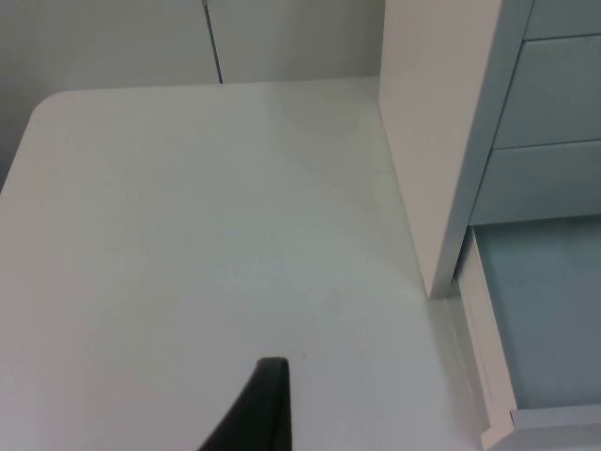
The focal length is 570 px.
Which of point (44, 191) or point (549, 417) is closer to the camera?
point (549, 417)

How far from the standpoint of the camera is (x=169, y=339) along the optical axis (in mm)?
477

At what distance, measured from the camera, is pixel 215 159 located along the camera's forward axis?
1.991 ft

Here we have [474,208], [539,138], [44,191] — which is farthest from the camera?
[44,191]

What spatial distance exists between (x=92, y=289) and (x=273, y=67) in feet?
1.06

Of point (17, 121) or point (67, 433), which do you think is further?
point (17, 121)

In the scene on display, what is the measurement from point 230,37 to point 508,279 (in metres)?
0.39

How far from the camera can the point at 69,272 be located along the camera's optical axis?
52.4cm

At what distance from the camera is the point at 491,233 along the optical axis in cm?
51.2

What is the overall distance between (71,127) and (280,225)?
280mm

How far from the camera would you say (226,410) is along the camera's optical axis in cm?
43.8

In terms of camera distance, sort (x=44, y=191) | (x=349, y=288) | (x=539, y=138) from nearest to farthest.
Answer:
(x=539, y=138), (x=349, y=288), (x=44, y=191)

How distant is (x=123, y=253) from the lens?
535mm

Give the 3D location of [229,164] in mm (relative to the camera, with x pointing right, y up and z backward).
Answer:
(-78, 74, -601)

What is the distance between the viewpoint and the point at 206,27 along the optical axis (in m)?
0.62

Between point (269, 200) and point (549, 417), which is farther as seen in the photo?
point (269, 200)

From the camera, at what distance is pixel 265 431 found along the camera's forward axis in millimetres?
88

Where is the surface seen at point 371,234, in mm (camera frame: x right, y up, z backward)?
(63, 2, -536)

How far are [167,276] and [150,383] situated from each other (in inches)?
3.98

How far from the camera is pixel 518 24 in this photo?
0.926ft

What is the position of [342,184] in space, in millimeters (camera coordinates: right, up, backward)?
(38, 52, -577)

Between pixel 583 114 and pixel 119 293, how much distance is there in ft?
1.26

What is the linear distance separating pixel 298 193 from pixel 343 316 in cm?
14.7
